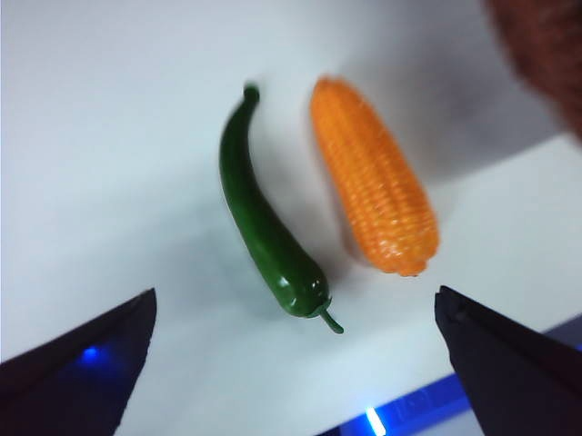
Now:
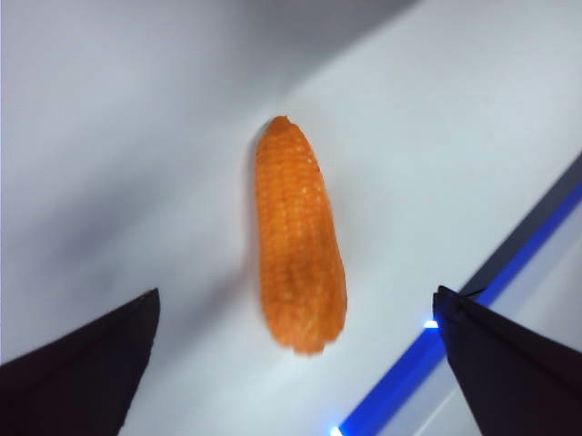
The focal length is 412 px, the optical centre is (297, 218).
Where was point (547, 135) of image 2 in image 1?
out of view
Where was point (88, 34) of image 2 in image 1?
out of view
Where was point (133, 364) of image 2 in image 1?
on the gripper
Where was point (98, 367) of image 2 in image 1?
on the gripper
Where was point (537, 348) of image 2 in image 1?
on the gripper
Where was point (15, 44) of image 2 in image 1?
out of view
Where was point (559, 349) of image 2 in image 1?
on the gripper
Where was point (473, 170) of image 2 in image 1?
out of view
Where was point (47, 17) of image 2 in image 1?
out of view
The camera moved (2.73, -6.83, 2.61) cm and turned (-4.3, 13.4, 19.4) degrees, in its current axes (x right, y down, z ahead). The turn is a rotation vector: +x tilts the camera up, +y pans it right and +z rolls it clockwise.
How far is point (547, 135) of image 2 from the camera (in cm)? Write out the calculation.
In image 1: out of view, so can't triangulate
Depth by eye ~ 31.6 cm
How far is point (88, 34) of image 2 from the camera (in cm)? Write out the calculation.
In image 1: out of view, so can't triangulate
Depth by eye ~ 26.4 cm
